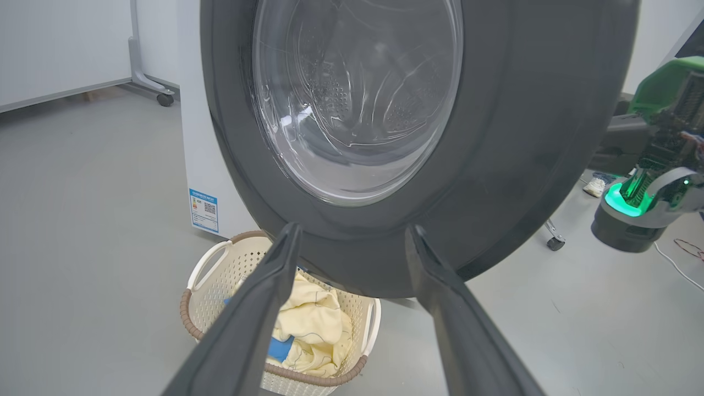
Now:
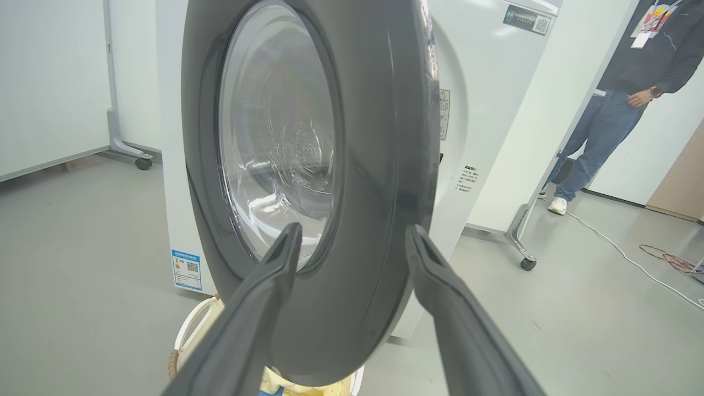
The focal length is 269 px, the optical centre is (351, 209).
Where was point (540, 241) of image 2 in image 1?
[570, 221]
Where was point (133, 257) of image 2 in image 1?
[151, 194]
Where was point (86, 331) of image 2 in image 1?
[103, 262]
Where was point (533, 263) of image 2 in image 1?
[561, 243]
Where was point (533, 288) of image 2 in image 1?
[556, 268]
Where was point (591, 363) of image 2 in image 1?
[606, 352]
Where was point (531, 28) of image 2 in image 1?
out of view
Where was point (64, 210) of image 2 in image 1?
[85, 141]
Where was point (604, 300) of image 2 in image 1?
[629, 290]
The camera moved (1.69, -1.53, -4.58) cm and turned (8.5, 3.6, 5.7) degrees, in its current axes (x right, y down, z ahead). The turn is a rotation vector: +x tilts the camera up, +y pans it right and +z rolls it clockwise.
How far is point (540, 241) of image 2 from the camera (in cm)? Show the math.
In image 1: (570, 221)
Lens distortion: small
With the camera's turn undone = (570, 221) rotated by (-8.5, -3.6, -5.7) degrees = (548, 240)
Shift in x = 548 - 540 = 8 px, too small to triangulate
Estimated depth ~ 155.3 cm
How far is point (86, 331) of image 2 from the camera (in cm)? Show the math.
In image 1: (103, 262)
Lens distortion: too large to triangulate
Estimated depth ~ 54.1 cm
